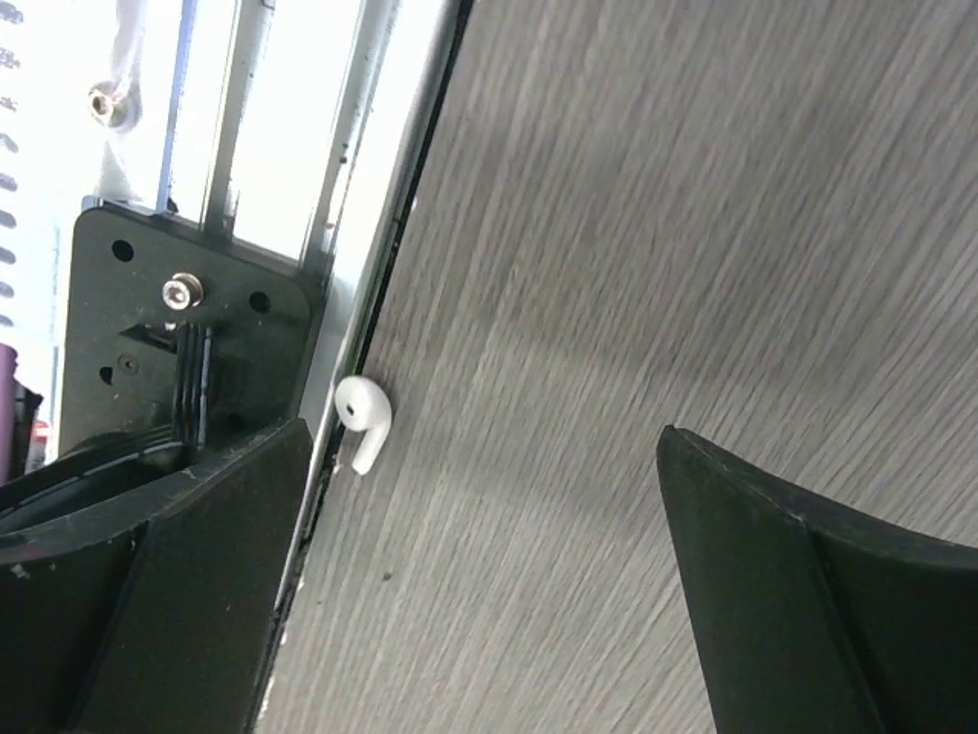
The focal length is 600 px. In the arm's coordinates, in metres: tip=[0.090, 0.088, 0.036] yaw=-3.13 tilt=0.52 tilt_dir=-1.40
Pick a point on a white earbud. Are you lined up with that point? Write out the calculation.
White earbud: at (361, 401)
Going straight down, the gripper lands at: (491, 389)
Gap right in the picture ≈ -0.037 m
Gap up in the picture ≈ -0.002 m
Picture right, in the arm's axes = (cos(yaw), sin(yaw)) = (cos(-3.13), sin(-3.13)) = (-1.000, -0.012)
Picture up, in the arm's axes = (-sin(yaw), cos(yaw)) = (0.012, -1.000)
Move = gap right × picture right + gap up × picture up = -0.037 × (-1.000, -0.012) + (-0.002) × (0.012, -1.000) = (0.037, 0.002) m
New position = tip + move = (0.090, 0.088) + (0.037, 0.002) = (0.127, 0.090) m
Distance to move = √(0.037² + 0.002²) = 0.037 m
Lined up (within 0.02 m)? 0.037 ≥ 0.02, so no
